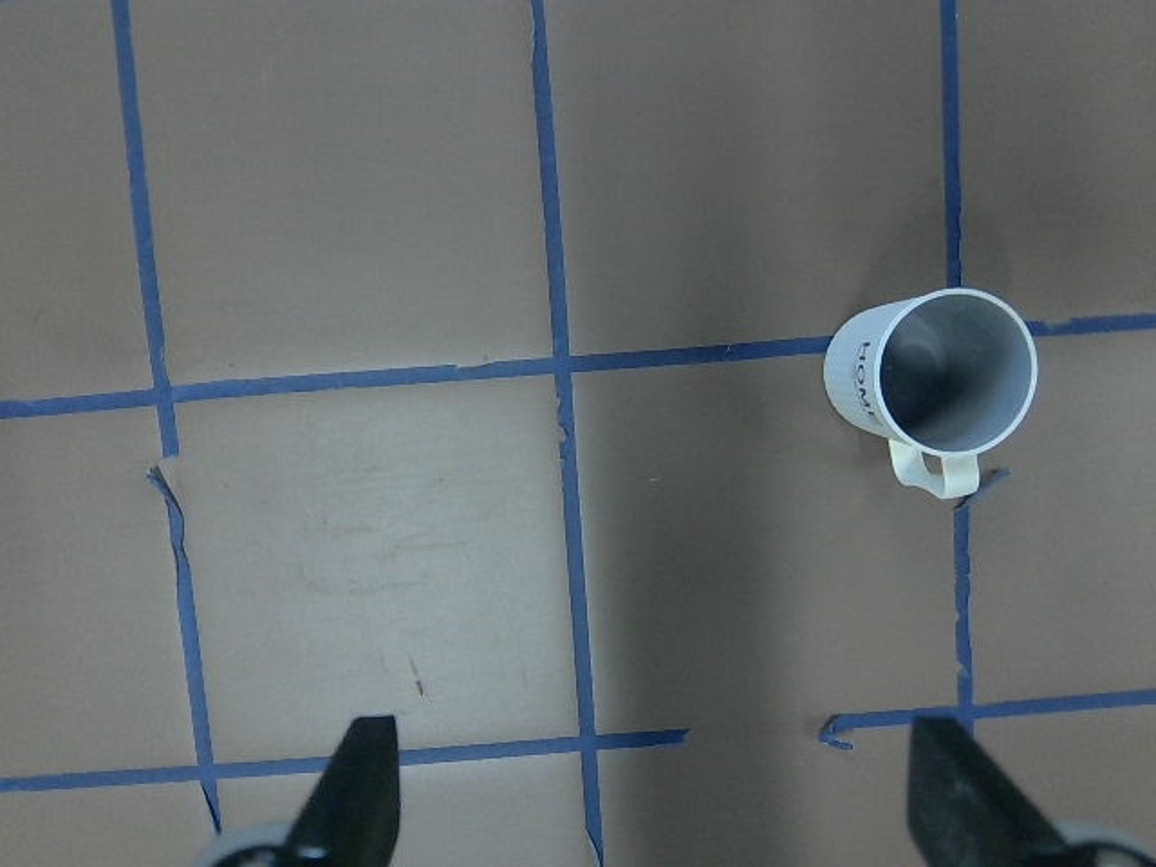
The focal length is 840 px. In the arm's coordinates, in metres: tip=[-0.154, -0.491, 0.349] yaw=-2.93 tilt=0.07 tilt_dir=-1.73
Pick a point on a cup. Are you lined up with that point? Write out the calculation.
Cup: at (932, 371)
Where the gripper would land: (593, 503)
Error right in the picture ≈ 0.205 m
Error up in the picture ≈ 0.078 m
Picture right, in the arm's axes = (cos(yaw), sin(yaw)) = (cos(-2.93), sin(-2.93)) = (-0.978, -0.210)
Picture up, in the arm's axes = (-sin(yaw), cos(yaw)) = (0.210, -0.978)
Move = error right × picture right + error up × picture up = 0.205 × (-0.978, -0.210) + 0.078 × (0.210, -0.978) = (-0.184, -0.119) m
New position = tip + move = (-0.154, -0.491) + (-0.184, -0.119) = (-0.338, -0.610) m
Length of the move = √((-0.184)² + (-0.119)²) = 0.219 m
Lined up (within 0.02 m)? 0.219 ≥ 0.02, so no
